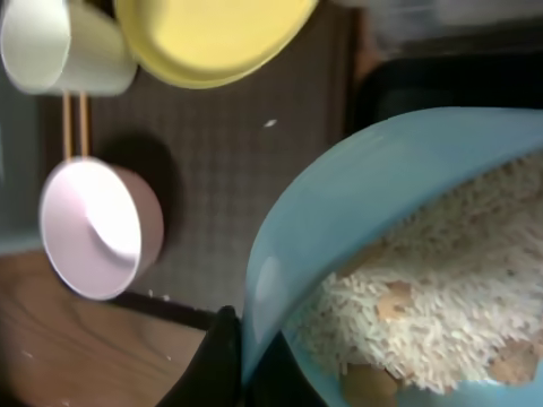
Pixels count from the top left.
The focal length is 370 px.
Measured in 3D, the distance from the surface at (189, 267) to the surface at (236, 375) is 0.26 meters.
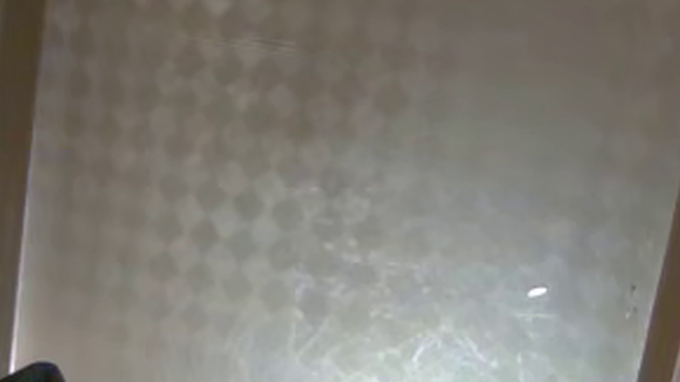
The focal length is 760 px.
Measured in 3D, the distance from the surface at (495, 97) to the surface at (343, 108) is 0.06 meters.
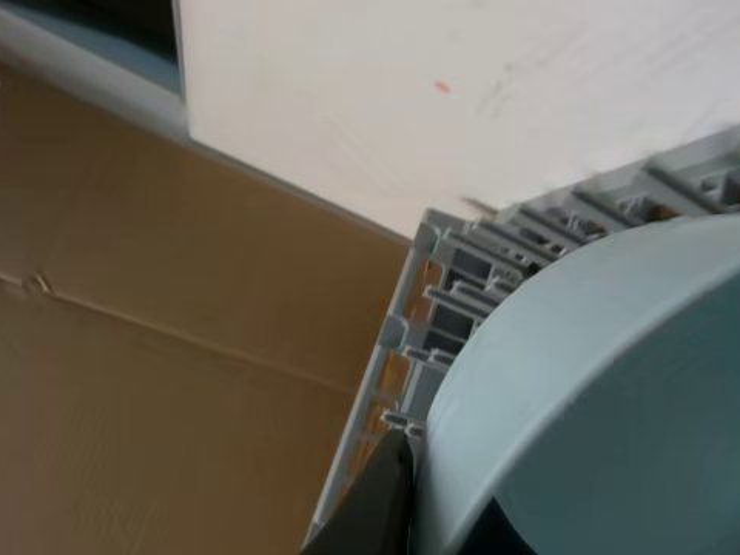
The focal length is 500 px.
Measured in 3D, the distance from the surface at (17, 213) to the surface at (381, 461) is 0.62 meters.
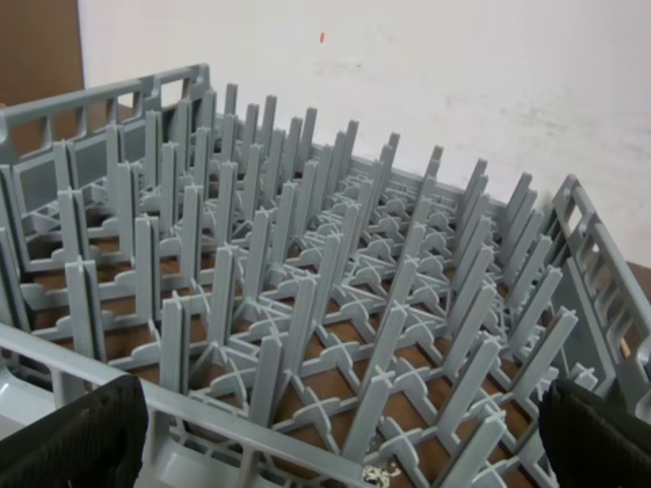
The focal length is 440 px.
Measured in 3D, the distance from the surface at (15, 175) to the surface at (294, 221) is 0.23 meters.
